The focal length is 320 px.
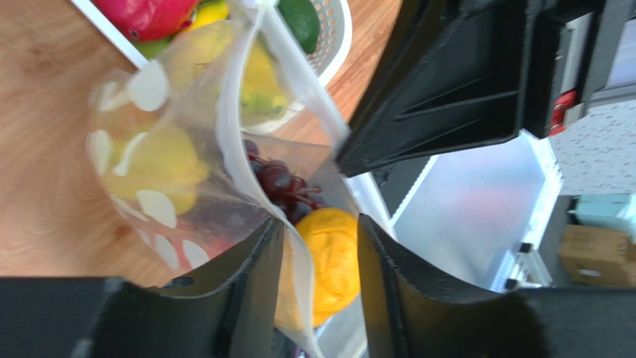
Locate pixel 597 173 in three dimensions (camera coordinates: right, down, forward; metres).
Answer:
(1.845, -0.060, 2.136)

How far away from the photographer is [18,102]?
0.277 metres

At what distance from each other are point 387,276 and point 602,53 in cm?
11.3

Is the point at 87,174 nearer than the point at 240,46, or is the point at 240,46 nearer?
the point at 240,46

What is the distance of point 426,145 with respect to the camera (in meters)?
0.153

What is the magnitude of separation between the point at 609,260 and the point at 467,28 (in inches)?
125.54

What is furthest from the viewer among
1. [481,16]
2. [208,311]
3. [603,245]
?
[603,245]

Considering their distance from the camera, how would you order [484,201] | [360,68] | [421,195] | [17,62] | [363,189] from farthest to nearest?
[484,201]
[421,195]
[360,68]
[17,62]
[363,189]

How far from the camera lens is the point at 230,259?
92 millimetres

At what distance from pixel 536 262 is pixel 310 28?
31.13 inches

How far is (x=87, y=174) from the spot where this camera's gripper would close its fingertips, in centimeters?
27.2

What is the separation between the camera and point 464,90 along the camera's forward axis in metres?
0.137

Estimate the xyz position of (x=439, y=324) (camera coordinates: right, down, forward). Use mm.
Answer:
(17, 21, 46)

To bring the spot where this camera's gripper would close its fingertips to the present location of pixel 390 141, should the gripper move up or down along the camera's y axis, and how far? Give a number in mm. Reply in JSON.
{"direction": "up", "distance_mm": 37}

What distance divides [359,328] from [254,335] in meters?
0.451

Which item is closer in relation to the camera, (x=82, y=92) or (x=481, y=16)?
(x=481, y=16)

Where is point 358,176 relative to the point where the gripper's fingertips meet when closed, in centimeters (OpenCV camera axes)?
(1.9, -2.2, 1.5)

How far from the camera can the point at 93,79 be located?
307 mm

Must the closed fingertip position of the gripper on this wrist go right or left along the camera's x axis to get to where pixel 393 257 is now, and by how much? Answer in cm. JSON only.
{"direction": "right", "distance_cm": 2.1}

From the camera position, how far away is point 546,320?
3.1cm

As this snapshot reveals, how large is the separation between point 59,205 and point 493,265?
2.524ft

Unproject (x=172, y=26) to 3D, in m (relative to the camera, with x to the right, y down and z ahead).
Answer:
(-0.130, -0.136, 0.278)

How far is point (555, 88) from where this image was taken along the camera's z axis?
12.1 centimetres

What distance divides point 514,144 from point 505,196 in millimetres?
137

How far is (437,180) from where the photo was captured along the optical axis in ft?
1.986

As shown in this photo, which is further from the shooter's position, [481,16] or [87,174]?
[87,174]

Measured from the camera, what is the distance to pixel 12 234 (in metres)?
0.273
